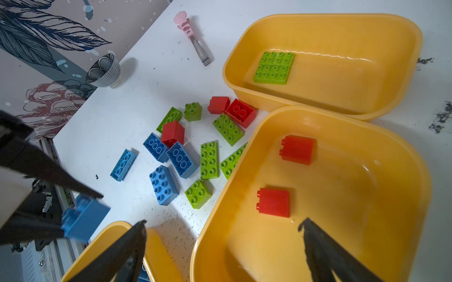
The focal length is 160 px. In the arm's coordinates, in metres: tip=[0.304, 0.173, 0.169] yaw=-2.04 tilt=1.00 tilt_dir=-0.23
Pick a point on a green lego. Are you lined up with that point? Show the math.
Green lego: pixel (225, 125)
Where the gripper would land, going straight down: (262, 228)
Offset right in the picture: about -0.050 m
Offset up in the picture: about 0.164 m
Picture right, in the arm's axes = (cos(yaw), sin(yaw)) = (cos(-2.04), sin(-2.04)) = (-0.452, -0.892)
Picture up, in the arm's axes = (-sin(yaw), cos(yaw)) = (0.892, -0.452)
Move = offset right * picture right + offset up * picture up = -0.050 * (-0.452, -0.892) + 0.164 * (0.892, -0.452) = (0.169, -0.030) m
New position = tip + move = (0.304, 0.173) + (0.169, -0.030) = (0.473, 0.143) m
Length of the move = sqrt(0.169^2 + (-0.030)^2) = 0.172 m
Lined up (within 0.02 m)? 0.172 >= 0.02, so no
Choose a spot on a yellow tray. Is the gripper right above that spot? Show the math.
Yellow tray: pixel (361, 191)
Where the gripper would land, going straight down: (262, 228)
Offset right in the picture: about 0.128 m
Offset up in the picture: about 0.038 m
Picture right, in the arm's axes = (cos(yaw), sin(yaw)) = (cos(-2.04), sin(-2.04)) = (-0.452, -0.892)
Picture up, in the arm's axes = (-sin(yaw), cos(yaw)) = (0.892, -0.452)
Move = offset right * picture right + offset up * picture up = 0.128 * (-0.452, -0.892) + 0.038 * (0.892, -0.452) = (-0.024, -0.131) m
New position = tip + move = (0.304, 0.173) + (-0.024, -0.131) = (0.280, 0.042) m
Length of the move = sqrt((-0.024)^2 + (-0.131)^2) = 0.133 m
Lined up (within 0.02 m)? 0.133 >= 0.02, so no
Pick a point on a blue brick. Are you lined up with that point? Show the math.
Blue brick: pixel (163, 185)
Where the gripper would land, going straight down: (262, 228)
Offset right in the picture: about -0.164 m
Offset up in the picture: about 0.066 m
Picture right, in the arm's axes = (cos(yaw), sin(yaw)) = (cos(-2.04), sin(-2.04)) = (-0.452, -0.892)
Picture up, in the arm's axes = (-sin(yaw), cos(yaw)) = (0.892, -0.452)
Move = offset right * picture right + offset up * picture up = -0.164 * (-0.452, -0.892) + 0.066 * (0.892, -0.452) = (0.133, 0.116) m
New position = tip + move = (0.304, 0.173) + (0.133, 0.116) = (0.437, 0.289) m
Length of the move = sqrt(0.133^2 + 0.116^2) = 0.176 m
Lined up (within 0.02 m)? 0.176 >= 0.02, so no
